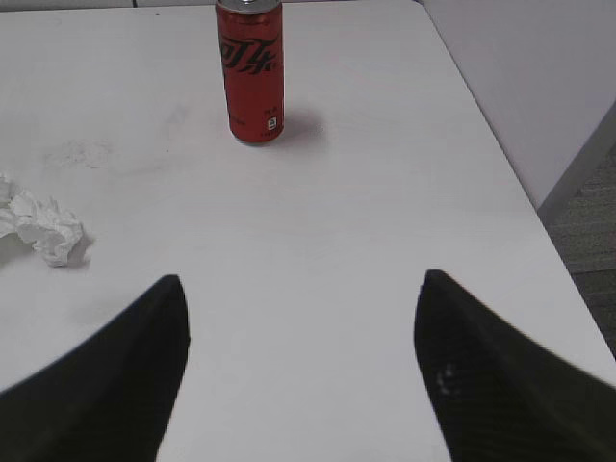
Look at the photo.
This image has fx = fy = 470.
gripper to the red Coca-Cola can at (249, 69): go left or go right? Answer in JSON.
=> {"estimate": "left"}
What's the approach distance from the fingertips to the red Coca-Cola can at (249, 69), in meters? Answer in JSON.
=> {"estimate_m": 0.325}
